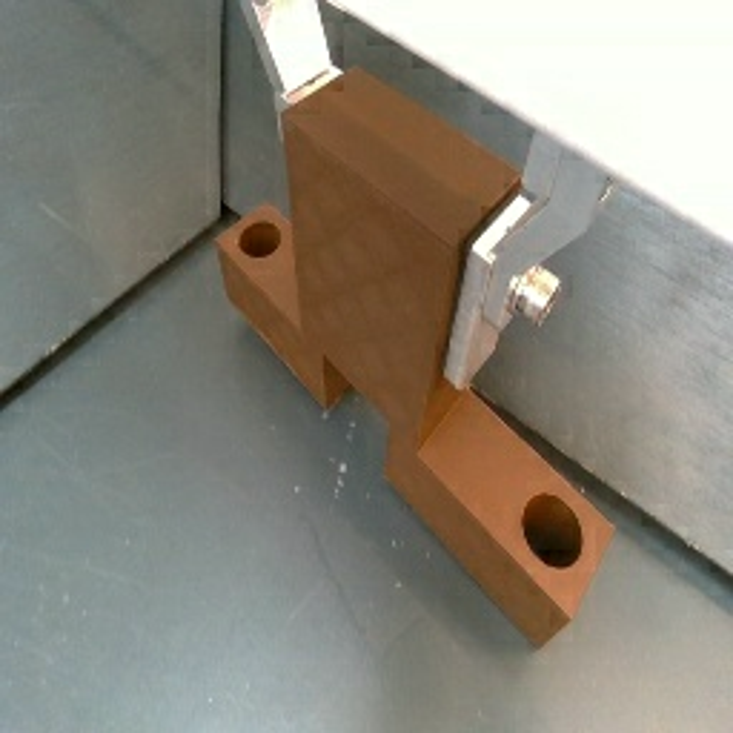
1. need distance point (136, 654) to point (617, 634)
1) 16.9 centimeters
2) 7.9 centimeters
1)
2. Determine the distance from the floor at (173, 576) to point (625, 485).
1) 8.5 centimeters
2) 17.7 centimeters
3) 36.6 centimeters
2)
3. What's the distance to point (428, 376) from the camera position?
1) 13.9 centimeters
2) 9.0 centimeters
1)
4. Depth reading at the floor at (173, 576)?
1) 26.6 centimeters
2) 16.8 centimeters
2)
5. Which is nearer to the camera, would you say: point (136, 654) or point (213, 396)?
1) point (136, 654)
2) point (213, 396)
1)
